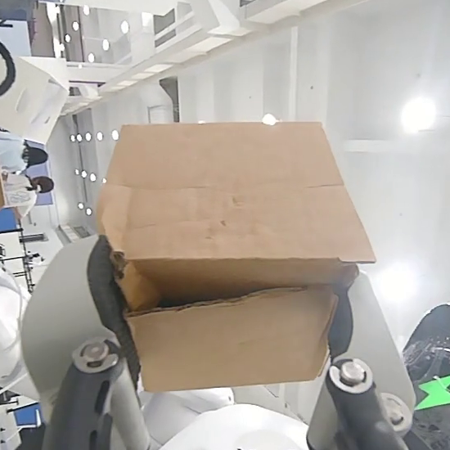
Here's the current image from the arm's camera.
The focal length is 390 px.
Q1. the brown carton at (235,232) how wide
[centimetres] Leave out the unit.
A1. 7.2

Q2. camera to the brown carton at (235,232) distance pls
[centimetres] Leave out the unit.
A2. 11.3

